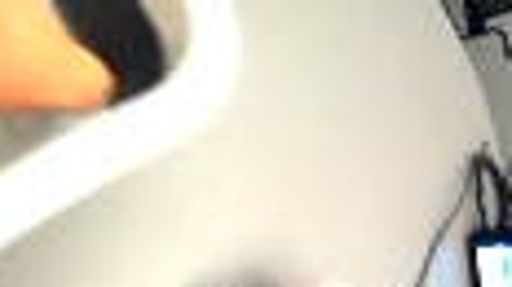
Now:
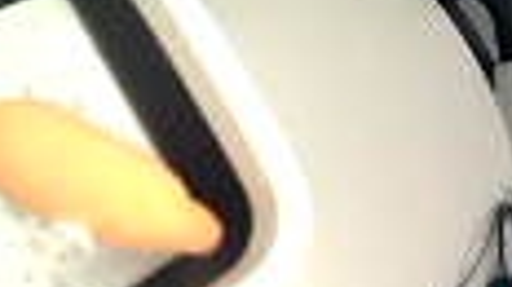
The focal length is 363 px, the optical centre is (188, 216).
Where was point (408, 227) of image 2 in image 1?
[375, 155]
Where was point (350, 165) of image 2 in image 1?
[305, 78]
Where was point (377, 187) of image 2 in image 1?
[337, 106]
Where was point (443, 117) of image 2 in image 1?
[408, 52]
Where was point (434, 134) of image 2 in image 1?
[399, 66]
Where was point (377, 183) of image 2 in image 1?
[337, 101]
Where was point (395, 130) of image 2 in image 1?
[355, 52]
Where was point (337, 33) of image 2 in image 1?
out of view
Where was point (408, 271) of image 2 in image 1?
[379, 205]
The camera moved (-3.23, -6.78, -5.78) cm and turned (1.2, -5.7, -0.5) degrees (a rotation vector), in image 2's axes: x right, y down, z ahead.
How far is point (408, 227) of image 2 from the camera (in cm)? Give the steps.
Match in image 1: (375, 155)
Lens distortion: too large to triangulate
Depth by eye ≈ 37.8 cm
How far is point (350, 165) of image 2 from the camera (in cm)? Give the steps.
Match in image 1: (305, 78)
Lens distortion: too large to triangulate
Depth by eye ≈ 36.0 cm
